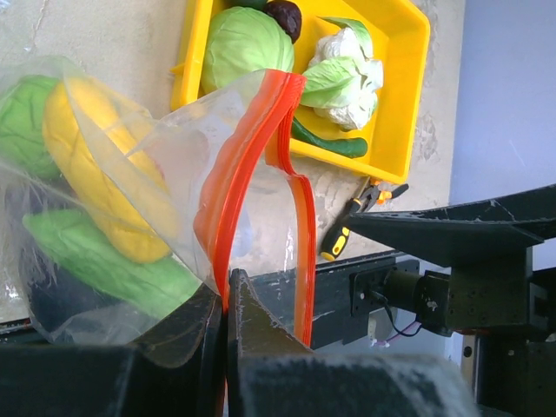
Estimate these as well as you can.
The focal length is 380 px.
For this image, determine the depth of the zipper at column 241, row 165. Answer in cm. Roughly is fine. Approximately 11 cm.
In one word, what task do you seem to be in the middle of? Bagging
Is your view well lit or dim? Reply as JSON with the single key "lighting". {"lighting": "well lit"}
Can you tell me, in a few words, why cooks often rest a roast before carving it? To keep the meat juicy
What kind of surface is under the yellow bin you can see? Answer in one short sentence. The bin is on a pale, worn-looking flat surface with some marks on it.
